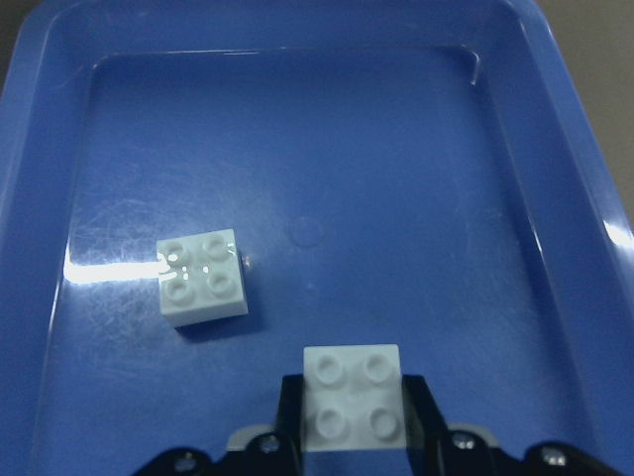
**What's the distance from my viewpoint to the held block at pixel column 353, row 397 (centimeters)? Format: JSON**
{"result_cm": 15.1}

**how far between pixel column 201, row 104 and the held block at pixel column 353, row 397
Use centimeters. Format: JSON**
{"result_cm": 17.2}

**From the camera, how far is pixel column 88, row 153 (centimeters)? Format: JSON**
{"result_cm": 23.1}

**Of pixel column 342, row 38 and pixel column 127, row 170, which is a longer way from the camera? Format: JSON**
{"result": "pixel column 342, row 38"}

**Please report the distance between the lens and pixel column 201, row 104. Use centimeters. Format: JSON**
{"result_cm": 24.6}

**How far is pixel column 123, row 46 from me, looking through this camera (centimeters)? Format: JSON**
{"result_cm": 25.5}

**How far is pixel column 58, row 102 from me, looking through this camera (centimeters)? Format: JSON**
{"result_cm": 22.8}

